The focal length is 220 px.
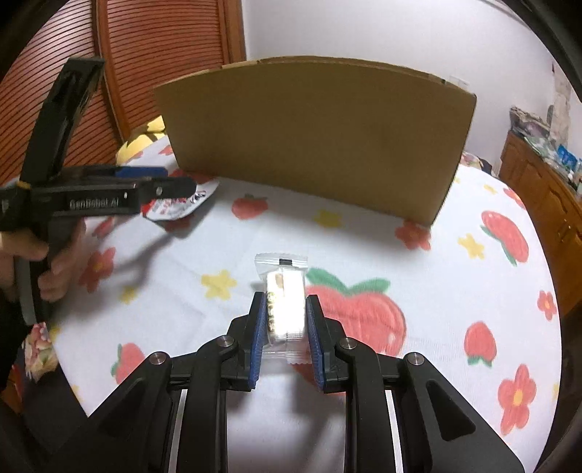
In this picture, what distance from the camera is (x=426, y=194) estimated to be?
150 mm

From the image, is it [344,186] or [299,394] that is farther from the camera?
[344,186]

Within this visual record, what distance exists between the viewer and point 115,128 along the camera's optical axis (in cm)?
60.1

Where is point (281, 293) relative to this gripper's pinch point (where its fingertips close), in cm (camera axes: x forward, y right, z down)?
(-1.1, -0.3, -0.8)

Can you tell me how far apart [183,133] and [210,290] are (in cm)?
18.1

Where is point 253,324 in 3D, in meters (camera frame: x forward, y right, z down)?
(0.090, -0.014, 0.036)

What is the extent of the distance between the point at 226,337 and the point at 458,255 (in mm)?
184

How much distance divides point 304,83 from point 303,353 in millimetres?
171

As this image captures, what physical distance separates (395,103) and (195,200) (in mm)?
188

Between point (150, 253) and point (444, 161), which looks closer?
point (444, 161)

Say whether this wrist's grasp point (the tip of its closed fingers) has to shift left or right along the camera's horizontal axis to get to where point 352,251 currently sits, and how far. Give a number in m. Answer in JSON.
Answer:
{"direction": "right", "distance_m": 0.049}

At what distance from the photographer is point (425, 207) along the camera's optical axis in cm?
15.9

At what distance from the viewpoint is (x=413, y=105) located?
107 mm

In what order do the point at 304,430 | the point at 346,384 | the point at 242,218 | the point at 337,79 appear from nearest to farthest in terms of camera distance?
the point at 346,384
the point at 304,430
the point at 337,79
the point at 242,218

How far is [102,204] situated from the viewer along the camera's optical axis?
0.098 metres

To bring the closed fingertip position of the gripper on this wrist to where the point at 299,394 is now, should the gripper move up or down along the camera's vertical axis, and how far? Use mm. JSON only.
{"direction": "down", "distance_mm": 45}

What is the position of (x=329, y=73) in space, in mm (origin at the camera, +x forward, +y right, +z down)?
(116, 29, -111)

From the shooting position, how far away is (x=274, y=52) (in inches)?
60.66

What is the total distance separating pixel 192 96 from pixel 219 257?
15.7 cm

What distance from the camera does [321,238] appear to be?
0.172 m

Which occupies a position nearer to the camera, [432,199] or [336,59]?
[432,199]

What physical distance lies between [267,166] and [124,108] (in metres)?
0.826

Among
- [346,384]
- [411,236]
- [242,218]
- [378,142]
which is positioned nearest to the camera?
[346,384]

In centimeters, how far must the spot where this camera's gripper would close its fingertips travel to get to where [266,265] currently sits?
2.6

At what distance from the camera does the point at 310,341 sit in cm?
9.4

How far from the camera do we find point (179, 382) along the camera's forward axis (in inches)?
2.40

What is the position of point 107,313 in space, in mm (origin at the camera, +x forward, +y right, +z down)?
(132, -144, 59)
